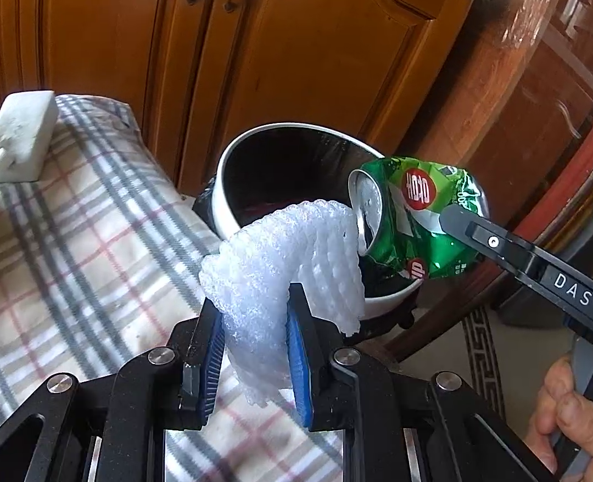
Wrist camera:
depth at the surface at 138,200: 22.0cm
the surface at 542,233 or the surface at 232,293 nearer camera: the surface at 232,293
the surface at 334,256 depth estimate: 14.0cm
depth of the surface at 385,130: 67.2cm
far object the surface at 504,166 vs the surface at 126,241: the surface at 504,166
